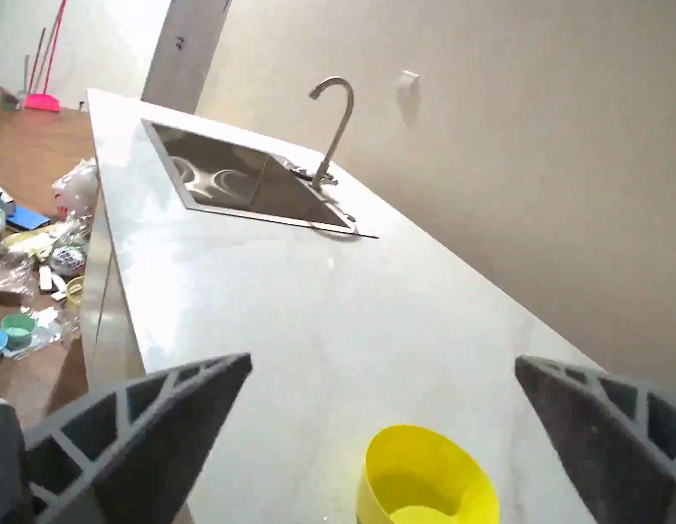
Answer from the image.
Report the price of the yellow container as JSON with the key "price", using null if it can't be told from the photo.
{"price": null}
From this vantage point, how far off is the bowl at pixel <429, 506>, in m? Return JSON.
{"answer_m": 0.34}
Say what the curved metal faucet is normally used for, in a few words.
Running water into the sink
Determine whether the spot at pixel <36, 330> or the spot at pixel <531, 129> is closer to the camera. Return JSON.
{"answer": "spot at pixel <531, 129>"}
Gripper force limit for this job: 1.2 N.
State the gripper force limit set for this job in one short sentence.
The gripper force limit is 1.2 N.
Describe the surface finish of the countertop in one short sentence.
The countertop is white and glossy with faint grey marble-like veining.
